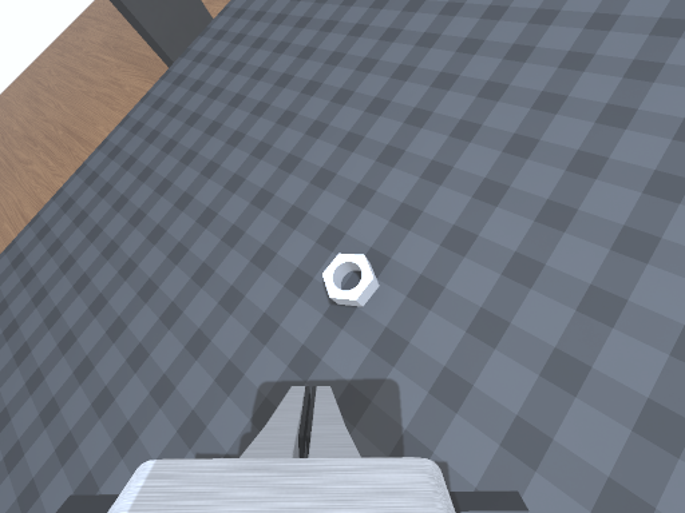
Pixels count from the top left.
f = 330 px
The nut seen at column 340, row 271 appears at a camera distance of 18.5 cm.
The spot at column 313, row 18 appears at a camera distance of 30.9 cm.
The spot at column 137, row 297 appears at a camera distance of 24.0 cm.
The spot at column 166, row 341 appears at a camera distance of 21.5 cm.
